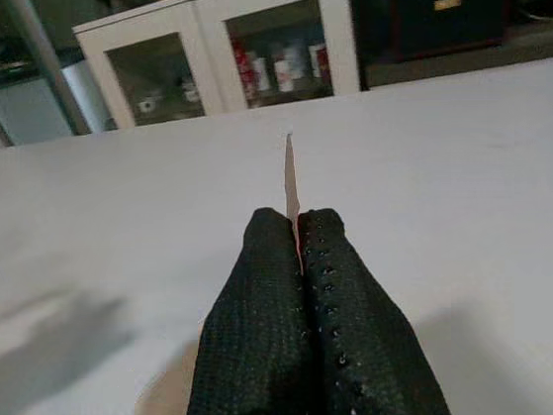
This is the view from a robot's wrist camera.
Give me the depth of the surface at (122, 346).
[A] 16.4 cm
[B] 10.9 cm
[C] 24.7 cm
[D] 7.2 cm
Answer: C
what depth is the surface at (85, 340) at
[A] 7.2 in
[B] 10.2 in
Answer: B
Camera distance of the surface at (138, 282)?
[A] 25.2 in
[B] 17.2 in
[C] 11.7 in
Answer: C
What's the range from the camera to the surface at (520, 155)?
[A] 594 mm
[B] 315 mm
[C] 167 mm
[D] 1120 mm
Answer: B
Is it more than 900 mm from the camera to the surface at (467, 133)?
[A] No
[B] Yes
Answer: A
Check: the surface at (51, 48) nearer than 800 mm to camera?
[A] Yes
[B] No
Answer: B
